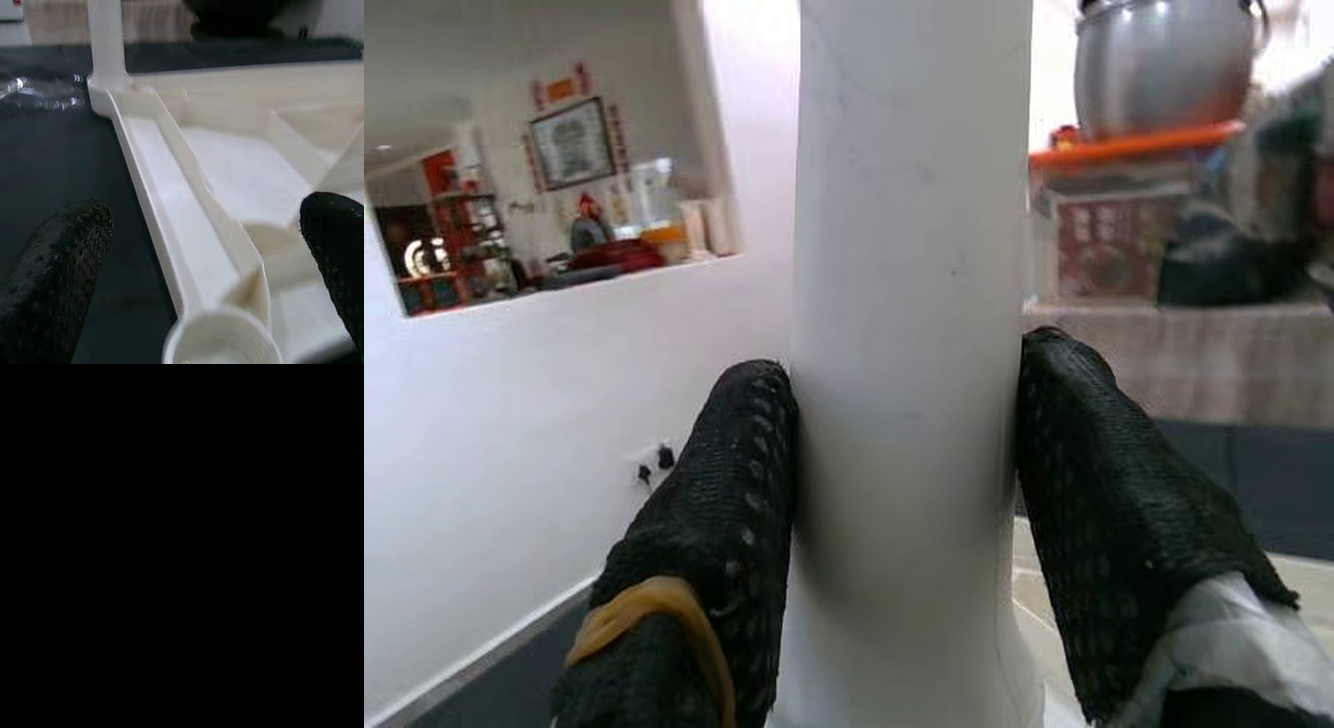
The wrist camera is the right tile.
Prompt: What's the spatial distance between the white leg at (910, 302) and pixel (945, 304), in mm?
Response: 4 millimetres

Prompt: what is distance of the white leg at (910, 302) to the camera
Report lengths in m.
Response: 0.077 metres

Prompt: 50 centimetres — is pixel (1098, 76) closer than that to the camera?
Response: No

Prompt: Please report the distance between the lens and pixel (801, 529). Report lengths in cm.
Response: 8.7 centimetres

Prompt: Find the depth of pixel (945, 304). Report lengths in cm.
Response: 7.7 centimetres

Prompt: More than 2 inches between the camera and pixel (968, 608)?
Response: Yes

